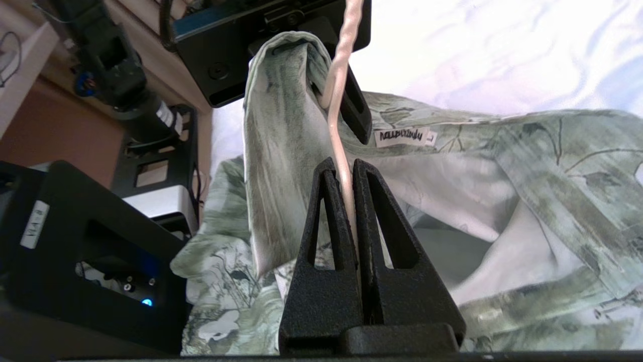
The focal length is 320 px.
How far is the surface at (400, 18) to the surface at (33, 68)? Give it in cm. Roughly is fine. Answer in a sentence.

A straight line from the surface at (400, 18) to the surface at (33, 68) would be 120 centimetres long.

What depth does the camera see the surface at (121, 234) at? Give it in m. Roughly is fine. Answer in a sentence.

In this image, the depth of the surface at (121, 234) is roughly 0.34 metres.

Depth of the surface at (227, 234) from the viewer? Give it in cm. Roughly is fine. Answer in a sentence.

Along the camera's viewing axis, the surface at (227, 234) is 38 centimetres out.

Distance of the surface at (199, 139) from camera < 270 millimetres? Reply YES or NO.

NO

